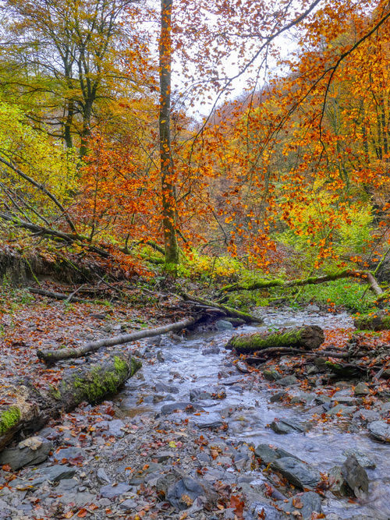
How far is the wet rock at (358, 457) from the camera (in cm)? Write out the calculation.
Opposite edges: (346, 449), (375, 466)
Actual size ≈ 37.8 cm
Size in the image = √((375 - 346)² + (466 - 449)²) = 34 px
Focal length ≈ 350 px
Depth = focal length × actual size / size in the image = 350 × 37.8 / 34 = 389.1 cm
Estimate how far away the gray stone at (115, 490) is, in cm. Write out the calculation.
Opposite edges: (99, 493), (131, 487)
Actual size ≈ 29.8 cm
Size in the image = √((131 - 99)² + (493 - 487)²) = 33 px
Depth = focal length × actual size / size in the image = 350 × 29.8 / 33 = 316.1 cm
